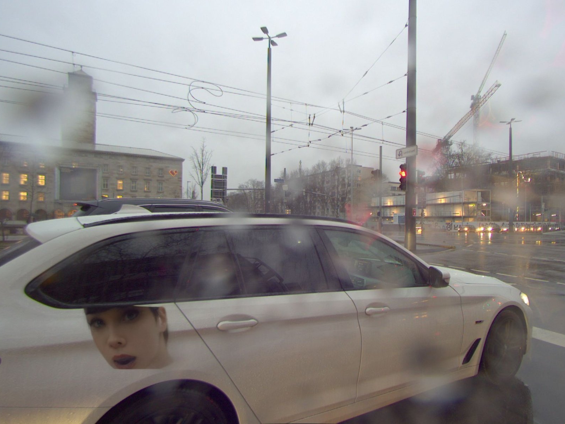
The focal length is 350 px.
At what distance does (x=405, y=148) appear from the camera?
1439cm

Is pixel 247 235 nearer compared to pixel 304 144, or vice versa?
pixel 247 235

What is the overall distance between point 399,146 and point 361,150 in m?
1.61

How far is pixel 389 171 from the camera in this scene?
14954 millimetres

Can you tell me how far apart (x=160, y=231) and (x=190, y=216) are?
0.19 metres

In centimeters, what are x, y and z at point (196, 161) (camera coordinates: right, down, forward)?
(-529, -300, 2190)

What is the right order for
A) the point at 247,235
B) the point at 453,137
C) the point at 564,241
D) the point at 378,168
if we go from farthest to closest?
the point at 564,241 → the point at 378,168 → the point at 453,137 → the point at 247,235

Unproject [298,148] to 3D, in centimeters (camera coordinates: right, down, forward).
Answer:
(108, -405, 2331)

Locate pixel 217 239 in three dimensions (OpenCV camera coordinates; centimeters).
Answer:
(-39, 16, 212)

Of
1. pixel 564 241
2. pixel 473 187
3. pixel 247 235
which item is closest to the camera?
pixel 247 235

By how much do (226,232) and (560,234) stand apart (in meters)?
45.3

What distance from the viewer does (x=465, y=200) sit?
71.6 metres

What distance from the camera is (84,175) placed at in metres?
48.8

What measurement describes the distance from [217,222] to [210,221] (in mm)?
42

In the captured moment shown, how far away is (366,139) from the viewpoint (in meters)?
14.9

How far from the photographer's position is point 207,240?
211cm

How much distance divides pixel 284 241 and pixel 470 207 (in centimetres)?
8245

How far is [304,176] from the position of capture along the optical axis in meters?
23.5

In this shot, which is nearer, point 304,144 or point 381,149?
point 381,149

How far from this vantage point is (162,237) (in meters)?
2.02

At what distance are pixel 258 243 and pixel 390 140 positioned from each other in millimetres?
13741

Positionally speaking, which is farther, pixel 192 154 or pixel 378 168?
pixel 192 154

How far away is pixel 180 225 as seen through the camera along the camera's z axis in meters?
1.99
